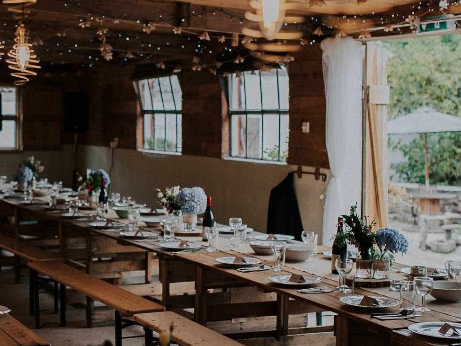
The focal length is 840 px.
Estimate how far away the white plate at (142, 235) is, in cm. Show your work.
Endpoints: (119, 234), (159, 234)
Actual size ≈ 32.8 cm
Size in pixels = 159 − 119 = 40 px
Distance from the camera = focal length × actual size ÷ size in pixels = 840 × 32.8 ÷ 40 = 688.8 cm
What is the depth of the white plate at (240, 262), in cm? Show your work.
Endpoints: (215, 261), (260, 262)
Actual size ≈ 30.3 cm
Size in pixels = √((260 − 215)² + (262 − 261)²) = 45 px
Distance from the camera = focal length × actual size ÷ size in pixels = 840 × 30.3 ÷ 45 = 565.6 cm
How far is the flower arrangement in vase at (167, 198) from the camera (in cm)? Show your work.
Endpoints: (168, 187), (168, 213)
Actual size ≈ 23.7 cm
Size in pixels = 213 − 187 = 26 px
Distance from the camera = focal length × actual size ÷ size in pixels = 840 × 23.7 ÷ 26 = 765.7 cm
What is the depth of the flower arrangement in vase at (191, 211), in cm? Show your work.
Endpoints: (184, 187), (192, 230)
Actual size ≈ 37.3 cm
Size in pixels = √((192 − 184)² + (230 − 187)²) = 44 px
Distance from the camera = focal length × actual size ÷ size in pixels = 840 × 37.3 ÷ 44 = 712.1 cm
